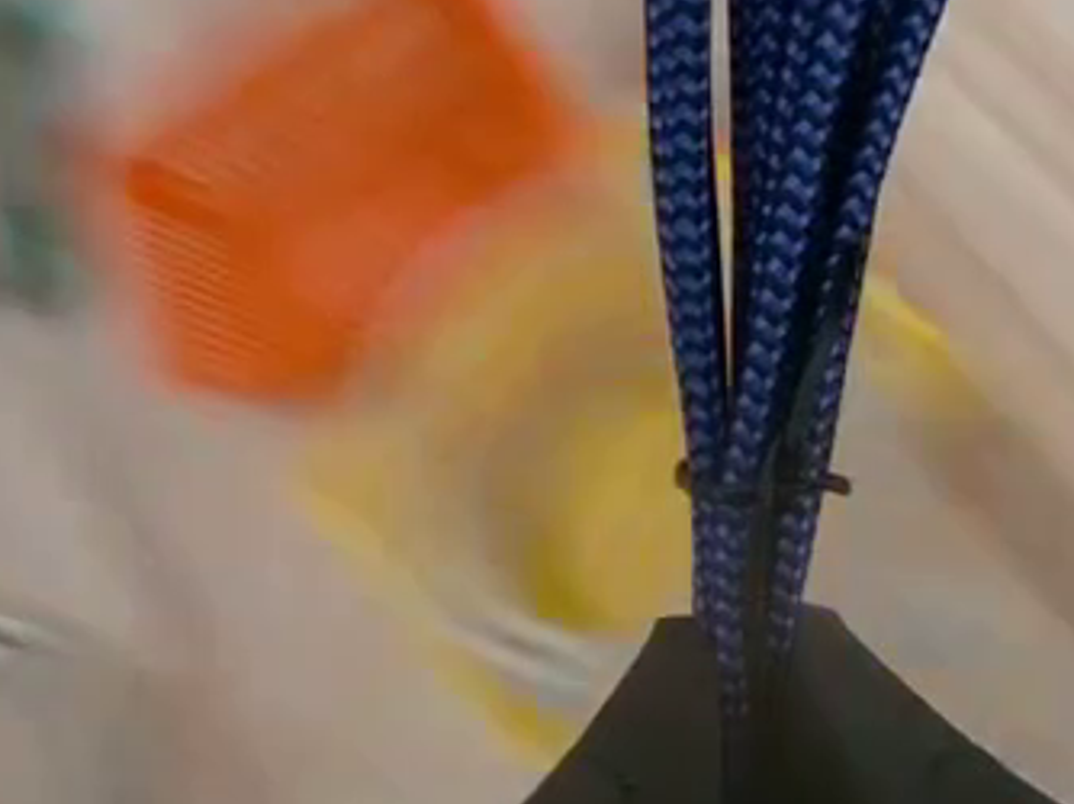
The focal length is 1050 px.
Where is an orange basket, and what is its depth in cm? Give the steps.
Location: (387, 110)
Edge pixels: (223, 67), (416, 260)
Span in pixels = √((416 - 223)² + (260 - 67)²) = 273 px
Actual span ≈ 10.1 cm
Distance from the camera = focal length · actual span / span in pixels = 1050 · 10.1 / 273 = 38.8 cm
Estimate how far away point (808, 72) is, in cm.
8.6
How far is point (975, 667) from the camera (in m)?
0.30
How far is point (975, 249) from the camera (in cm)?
33.1
